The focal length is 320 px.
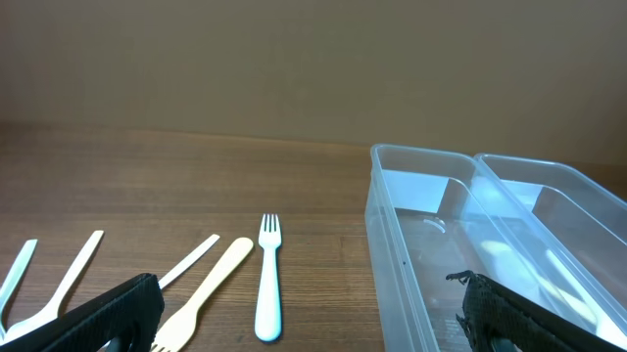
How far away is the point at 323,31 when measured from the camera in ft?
1.711

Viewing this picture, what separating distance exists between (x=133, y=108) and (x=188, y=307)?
1.424 ft

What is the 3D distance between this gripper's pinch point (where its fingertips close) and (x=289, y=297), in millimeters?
223

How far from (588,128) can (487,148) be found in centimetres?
20.8

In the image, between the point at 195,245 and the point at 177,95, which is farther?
the point at 177,95

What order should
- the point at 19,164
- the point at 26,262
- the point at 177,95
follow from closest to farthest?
the point at 26,262 → the point at 19,164 → the point at 177,95

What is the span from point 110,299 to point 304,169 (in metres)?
0.453

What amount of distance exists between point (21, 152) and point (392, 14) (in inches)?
24.04

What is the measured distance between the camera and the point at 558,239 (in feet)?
1.363

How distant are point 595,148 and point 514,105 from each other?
23.6cm

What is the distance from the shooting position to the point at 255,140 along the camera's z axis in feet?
1.976

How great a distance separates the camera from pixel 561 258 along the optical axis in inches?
9.94

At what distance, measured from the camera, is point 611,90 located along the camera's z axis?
0.606m

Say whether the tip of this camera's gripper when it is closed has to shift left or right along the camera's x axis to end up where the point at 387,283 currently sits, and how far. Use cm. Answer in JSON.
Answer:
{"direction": "right", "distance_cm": 6.5}

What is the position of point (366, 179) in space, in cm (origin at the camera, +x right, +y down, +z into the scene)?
(8.5, 0.4, 52.0)

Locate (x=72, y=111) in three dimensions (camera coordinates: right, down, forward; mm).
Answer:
(-435, -116, 564)

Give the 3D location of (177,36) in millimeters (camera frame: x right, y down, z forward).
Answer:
(-222, -228, 512)

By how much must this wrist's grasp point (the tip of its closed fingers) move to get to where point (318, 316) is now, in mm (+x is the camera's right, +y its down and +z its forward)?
(5, 93, 192)

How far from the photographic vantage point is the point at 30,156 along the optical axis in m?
0.460

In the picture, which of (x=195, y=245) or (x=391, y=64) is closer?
(x=195, y=245)

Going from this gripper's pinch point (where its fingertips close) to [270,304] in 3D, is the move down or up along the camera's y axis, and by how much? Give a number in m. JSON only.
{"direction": "down", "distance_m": 0.082}

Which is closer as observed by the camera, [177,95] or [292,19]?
[292,19]

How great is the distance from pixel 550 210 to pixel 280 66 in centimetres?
46.0

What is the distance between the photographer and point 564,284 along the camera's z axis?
25.1 centimetres

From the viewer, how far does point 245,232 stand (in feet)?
1.232

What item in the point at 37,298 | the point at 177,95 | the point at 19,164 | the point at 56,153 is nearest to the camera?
the point at 37,298

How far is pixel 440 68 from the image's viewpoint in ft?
1.854
